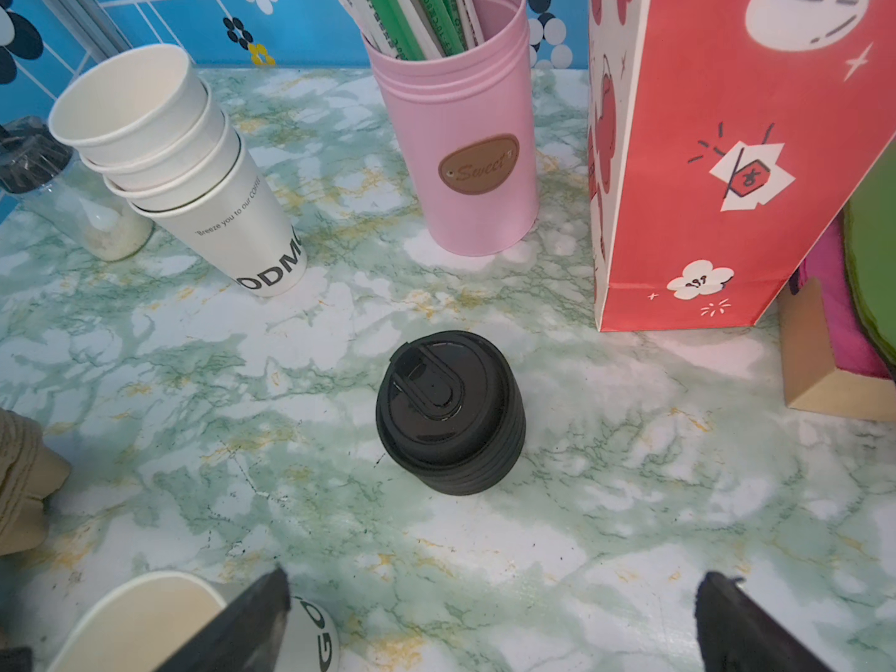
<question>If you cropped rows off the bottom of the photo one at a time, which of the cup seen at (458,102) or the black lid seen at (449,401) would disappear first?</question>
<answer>the black lid</answer>
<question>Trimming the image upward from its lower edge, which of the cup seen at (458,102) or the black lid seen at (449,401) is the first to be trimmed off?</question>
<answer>the black lid</answer>
